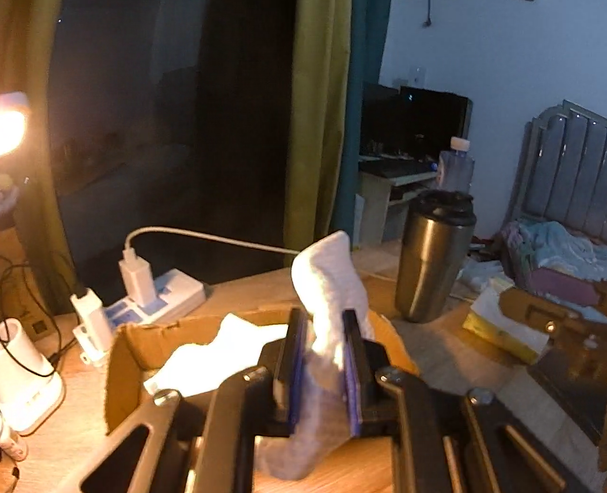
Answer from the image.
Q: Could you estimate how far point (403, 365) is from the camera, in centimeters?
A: Looks like 23.1 centimeters.
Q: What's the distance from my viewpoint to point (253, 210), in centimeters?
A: Somewhere near 93.8 centimeters.
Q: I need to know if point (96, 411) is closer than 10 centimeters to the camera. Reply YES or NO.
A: NO
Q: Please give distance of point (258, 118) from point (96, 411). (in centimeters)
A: approx 84.9 centimeters
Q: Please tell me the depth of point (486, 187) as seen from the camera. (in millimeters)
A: The depth is 1673 millimeters.
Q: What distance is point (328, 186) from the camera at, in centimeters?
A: I'd estimate 94.4 centimeters.
